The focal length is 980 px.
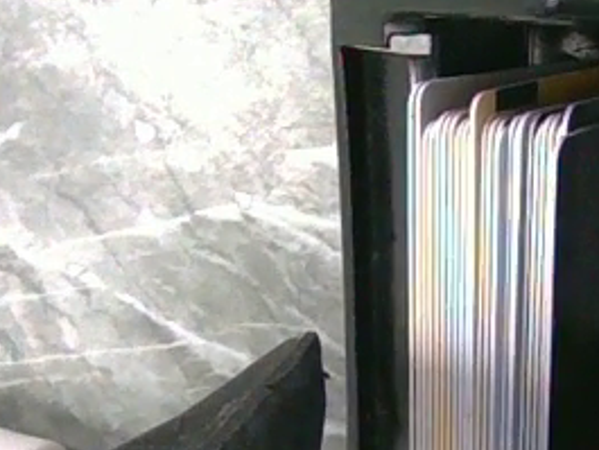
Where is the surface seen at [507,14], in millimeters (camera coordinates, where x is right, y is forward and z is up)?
(25, 118, 26)

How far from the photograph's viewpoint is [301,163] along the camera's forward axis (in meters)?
0.196

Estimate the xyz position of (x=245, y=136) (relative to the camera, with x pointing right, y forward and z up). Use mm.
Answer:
(-10, 200, 17)

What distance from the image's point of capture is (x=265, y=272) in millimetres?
205

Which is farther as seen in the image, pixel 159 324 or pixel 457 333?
pixel 159 324

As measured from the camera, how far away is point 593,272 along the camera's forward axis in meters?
0.126

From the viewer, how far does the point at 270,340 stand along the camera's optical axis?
0.683ft

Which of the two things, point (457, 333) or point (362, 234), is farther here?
point (362, 234)

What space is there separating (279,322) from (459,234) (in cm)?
8.2

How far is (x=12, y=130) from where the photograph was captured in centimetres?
21.9

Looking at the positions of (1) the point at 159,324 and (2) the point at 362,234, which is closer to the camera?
(2) the point at 362,234

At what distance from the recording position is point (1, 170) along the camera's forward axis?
8.74 inches

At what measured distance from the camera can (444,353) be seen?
0.135 meters

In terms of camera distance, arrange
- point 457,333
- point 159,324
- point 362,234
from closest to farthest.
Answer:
point 457,333 < point 362,234 < point 159,324

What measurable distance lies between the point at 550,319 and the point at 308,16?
89 mm

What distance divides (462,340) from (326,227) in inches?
2.71

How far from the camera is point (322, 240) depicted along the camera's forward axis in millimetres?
198

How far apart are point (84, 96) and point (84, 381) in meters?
0.063

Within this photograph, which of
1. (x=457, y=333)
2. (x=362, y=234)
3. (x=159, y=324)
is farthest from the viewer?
(x=159, y=324)

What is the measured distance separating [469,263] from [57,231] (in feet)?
0.381

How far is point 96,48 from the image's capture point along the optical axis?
8.14 inches

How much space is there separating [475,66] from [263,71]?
0.063 meters

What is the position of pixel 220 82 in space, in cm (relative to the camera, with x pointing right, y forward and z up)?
(-1.4, 19.9, 2.8)
